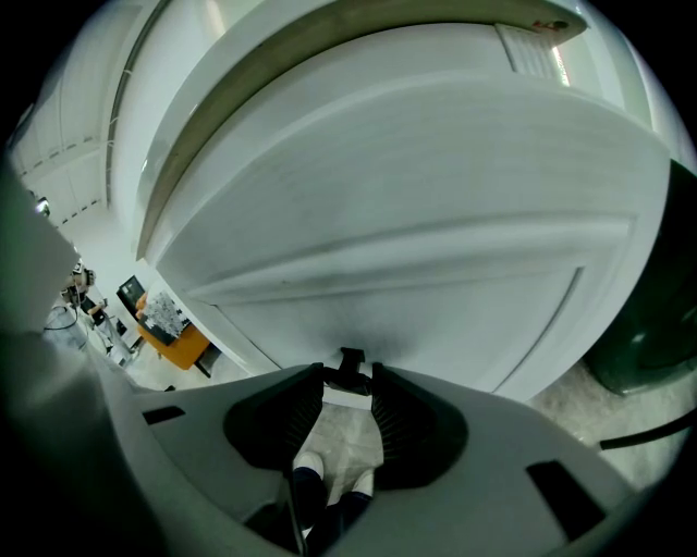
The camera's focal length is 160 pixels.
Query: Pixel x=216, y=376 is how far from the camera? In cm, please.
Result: About 71.5 cm
